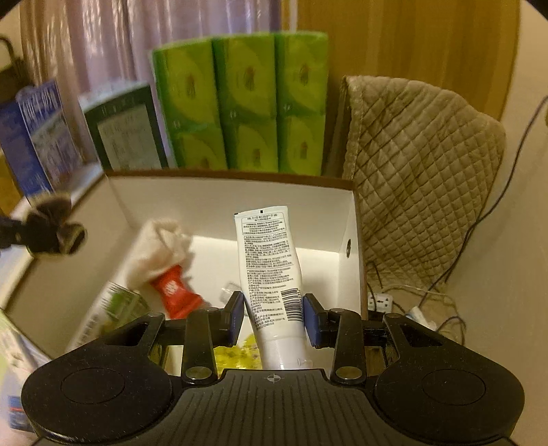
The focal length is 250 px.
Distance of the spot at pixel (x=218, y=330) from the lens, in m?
0.094
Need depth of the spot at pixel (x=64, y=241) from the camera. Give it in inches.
6.6
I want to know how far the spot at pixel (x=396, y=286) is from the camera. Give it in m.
0.667
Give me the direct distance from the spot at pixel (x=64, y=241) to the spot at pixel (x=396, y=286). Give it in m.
0.741
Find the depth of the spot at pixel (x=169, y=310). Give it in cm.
27.2
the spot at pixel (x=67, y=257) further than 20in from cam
no
